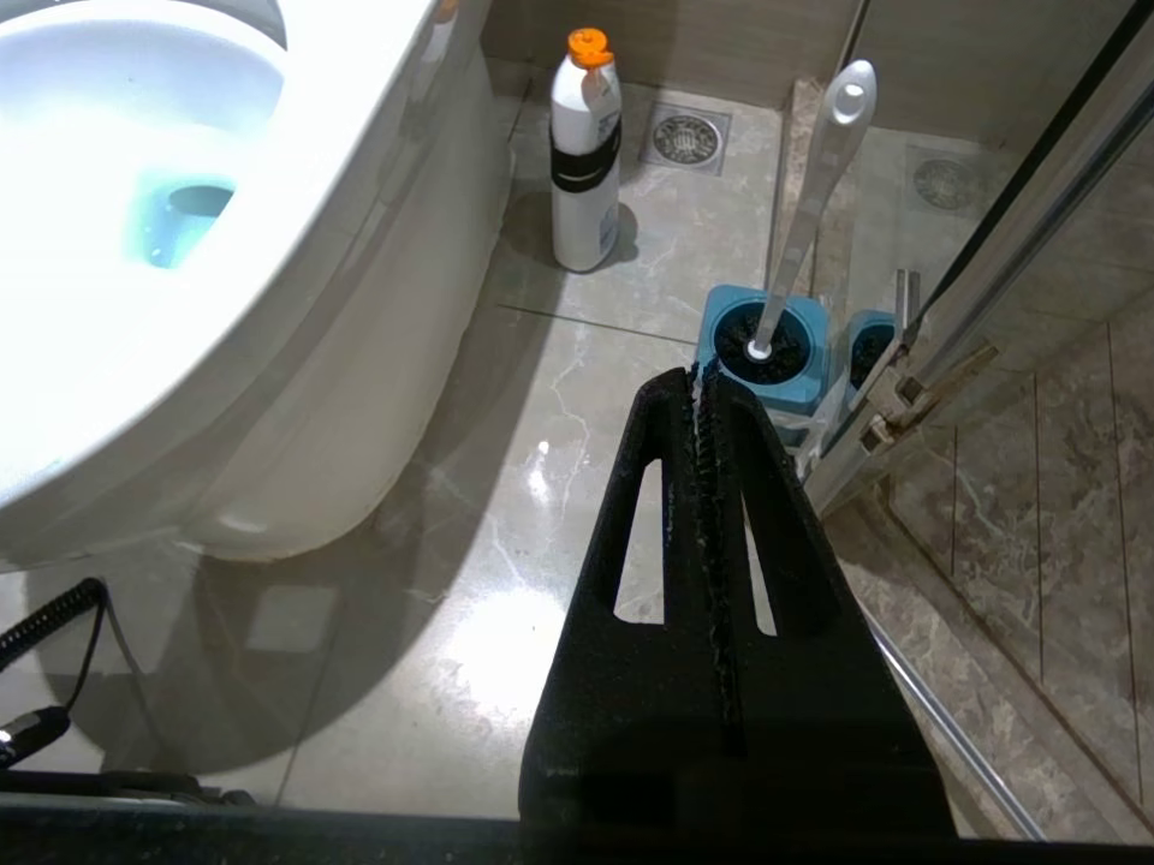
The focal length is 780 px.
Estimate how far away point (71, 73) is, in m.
0.524
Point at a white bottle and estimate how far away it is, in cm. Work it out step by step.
Position in the image: (582, 149)
Endpoints: (549, 150), (619, 150)
Apparent size = 619 − 549 = 70 px
Physical size ≈ 6.6 cm
Depth = focal length × physical size / apparent size = 780 × 6.6 / 70 = 73.5 cm
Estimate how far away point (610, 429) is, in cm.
77.8
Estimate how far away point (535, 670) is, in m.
0.685
